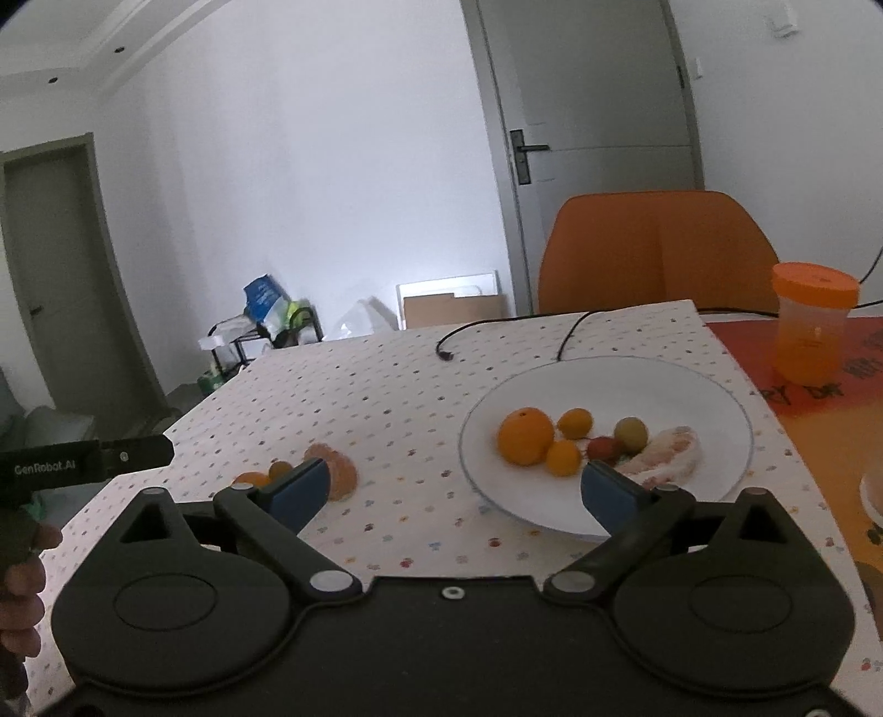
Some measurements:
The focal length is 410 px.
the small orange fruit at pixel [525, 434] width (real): 4cm.
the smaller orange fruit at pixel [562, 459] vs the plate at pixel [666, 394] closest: The smaller orange fruit.
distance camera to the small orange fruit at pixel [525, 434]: 27cm.
